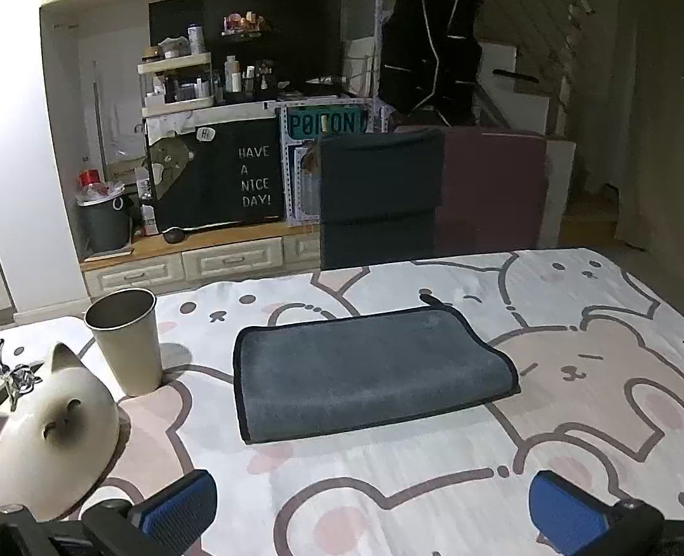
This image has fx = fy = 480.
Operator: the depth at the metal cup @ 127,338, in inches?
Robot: 18.2 in
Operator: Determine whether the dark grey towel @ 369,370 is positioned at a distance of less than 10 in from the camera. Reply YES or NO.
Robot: NO
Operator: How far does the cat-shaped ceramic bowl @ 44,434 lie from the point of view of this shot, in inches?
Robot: 13.4 in
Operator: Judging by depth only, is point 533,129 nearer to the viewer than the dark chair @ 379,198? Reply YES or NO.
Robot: NO
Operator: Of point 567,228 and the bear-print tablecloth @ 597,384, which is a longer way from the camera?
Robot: Point 567,228
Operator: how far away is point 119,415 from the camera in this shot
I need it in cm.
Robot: 47.6 cm
